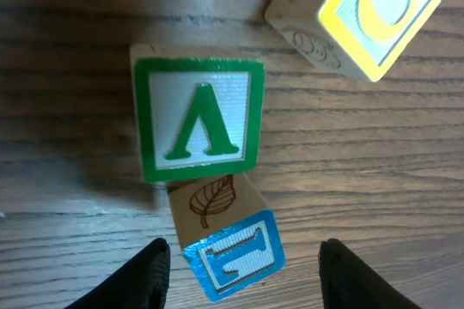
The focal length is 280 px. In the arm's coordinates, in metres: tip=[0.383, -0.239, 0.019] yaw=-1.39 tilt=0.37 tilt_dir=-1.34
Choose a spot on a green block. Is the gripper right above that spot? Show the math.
Green block: pixel (198, 93)
Where the gripper would land: (239, 253)
Gap right in the picture: about -0.013 m
Gap up in the picture: about 0.057 m
Picture right, in the arm's axes = (cos(yaw), sin(yaw)) = (cos(-1.39), sin(-1.39)) = (0.180, -0.984)
Picture up, in the arm's axes = (-sin(yaw), cos(yaw)) = (0.984, 0.180)
Move = gap right * picture right + gap up * picture up = -0.013 * (0.180, -0.984) + 0.057 * (0.984, 0.180) = (0.054, 0.023) m
Target = tip + move = (0.383, -0.239) + (0.054, 0.023) = (0.437, -0.216) m
Length of the move = sqrt(0.054^2 + 0.023^2) = 0.059 m
Lined up (within 0.02 m)? 0.059 >= 0.02, so no
